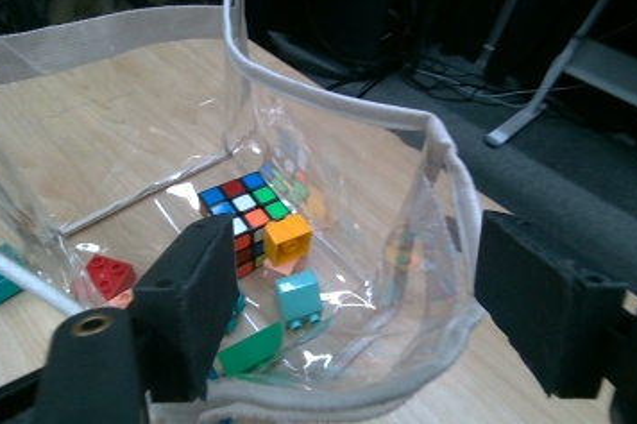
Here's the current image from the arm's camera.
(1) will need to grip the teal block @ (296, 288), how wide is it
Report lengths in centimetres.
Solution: approximately 3.3 centimetres
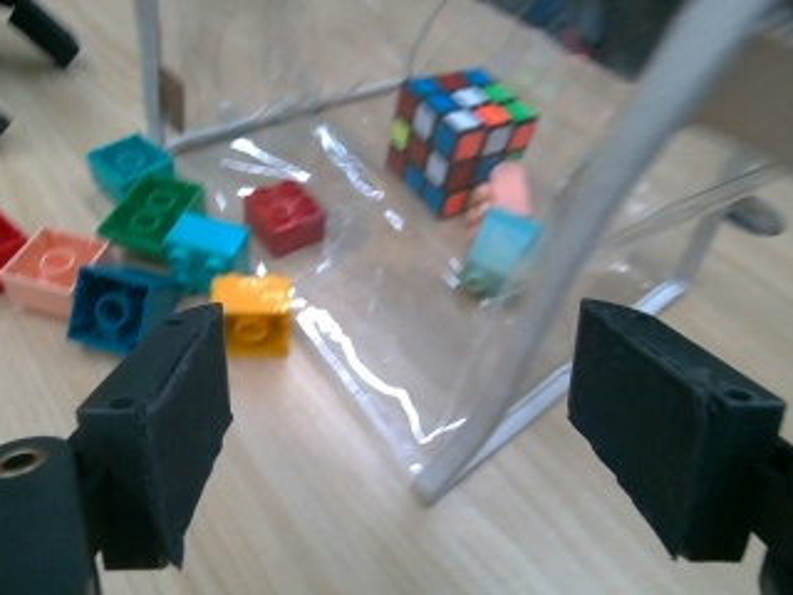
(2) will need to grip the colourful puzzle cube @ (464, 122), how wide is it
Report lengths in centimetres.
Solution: approximately 7.5 centimetres
